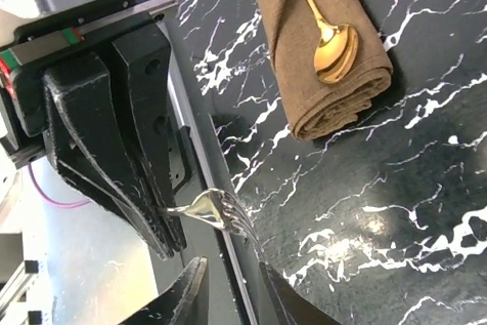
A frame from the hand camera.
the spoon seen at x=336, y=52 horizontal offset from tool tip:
83 mm to the right.
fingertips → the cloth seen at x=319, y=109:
207 mm.
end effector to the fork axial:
38 mm.
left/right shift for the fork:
6 mm to the left.
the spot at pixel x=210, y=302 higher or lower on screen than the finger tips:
Lower.
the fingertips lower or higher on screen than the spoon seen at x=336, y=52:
Lower.
